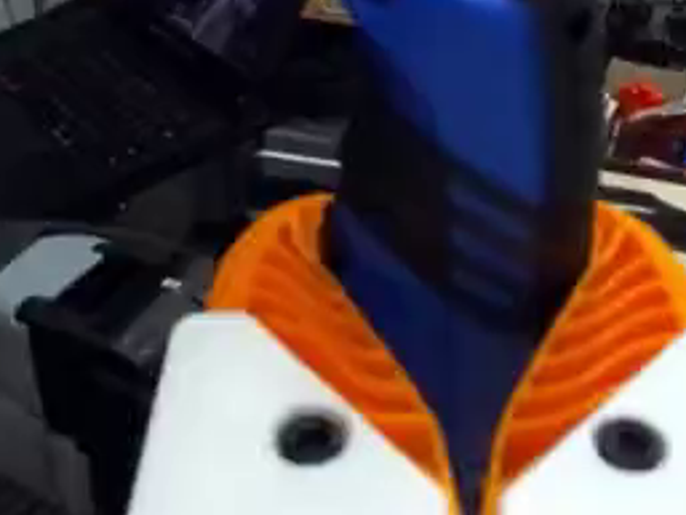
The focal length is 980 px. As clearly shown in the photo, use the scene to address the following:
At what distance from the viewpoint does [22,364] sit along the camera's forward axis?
1.306 feet

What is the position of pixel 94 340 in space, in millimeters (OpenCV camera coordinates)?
(-89, 29, 368)

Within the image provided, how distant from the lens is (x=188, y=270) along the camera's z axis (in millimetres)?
405

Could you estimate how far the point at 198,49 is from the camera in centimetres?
99.8

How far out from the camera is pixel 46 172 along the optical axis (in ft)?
2.880

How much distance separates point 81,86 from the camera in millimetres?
1013

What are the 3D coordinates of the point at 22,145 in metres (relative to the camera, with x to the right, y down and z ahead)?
(-0.290, -0.104, 0.919)

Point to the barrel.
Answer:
[468, 137]

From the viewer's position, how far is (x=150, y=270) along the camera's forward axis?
0.403 meters

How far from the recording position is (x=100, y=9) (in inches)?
46.05

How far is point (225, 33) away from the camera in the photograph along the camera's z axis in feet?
3.187
